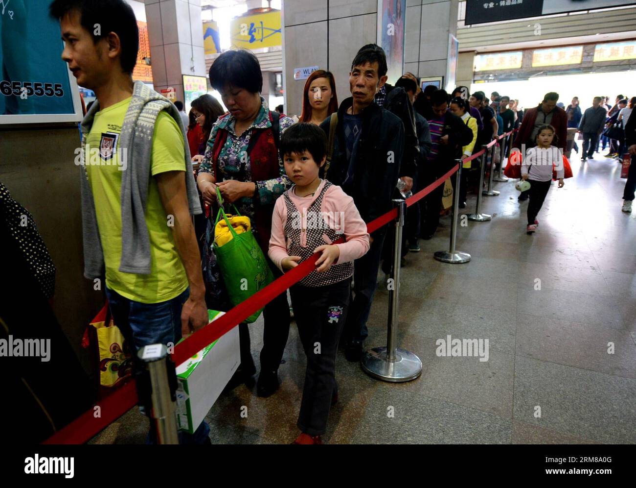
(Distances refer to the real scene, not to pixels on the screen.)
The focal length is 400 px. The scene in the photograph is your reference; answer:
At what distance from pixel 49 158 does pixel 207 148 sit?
0.86 m

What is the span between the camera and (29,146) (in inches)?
84.9

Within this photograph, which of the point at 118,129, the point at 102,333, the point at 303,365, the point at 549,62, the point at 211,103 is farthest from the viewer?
the point at 549,62

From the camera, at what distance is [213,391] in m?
1.85

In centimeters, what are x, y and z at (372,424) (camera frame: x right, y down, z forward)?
(31, 105, 234)

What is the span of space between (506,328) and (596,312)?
3.10 ft

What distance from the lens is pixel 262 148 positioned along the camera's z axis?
2199mm

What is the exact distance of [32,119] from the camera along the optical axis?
209cm

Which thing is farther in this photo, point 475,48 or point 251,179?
point 475,48

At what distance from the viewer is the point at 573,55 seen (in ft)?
57.9

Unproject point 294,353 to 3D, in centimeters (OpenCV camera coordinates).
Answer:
(-18, 84, 310)

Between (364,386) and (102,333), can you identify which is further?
(364,386)

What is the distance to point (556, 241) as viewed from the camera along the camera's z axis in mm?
5594

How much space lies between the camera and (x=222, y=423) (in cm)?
236

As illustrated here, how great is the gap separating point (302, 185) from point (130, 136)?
89 centimetres

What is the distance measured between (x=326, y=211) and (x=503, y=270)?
340cm

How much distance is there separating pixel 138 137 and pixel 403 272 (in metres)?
3.75

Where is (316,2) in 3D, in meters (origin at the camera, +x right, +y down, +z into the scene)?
(-0.02, -2.97, 4.97)

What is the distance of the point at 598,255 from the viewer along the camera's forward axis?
500 cm

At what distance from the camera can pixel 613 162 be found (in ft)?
44.8

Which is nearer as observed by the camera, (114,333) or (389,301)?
(114,333)

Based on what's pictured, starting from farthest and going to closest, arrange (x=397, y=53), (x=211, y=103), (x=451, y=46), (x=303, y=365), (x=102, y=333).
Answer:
1. (x=451, y=46)
2. (x=397, y=53)
3. (x=211, y=103)
4. (x=303, y=365)
5. (x=102, y=333)

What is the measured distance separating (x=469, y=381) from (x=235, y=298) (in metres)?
1.71
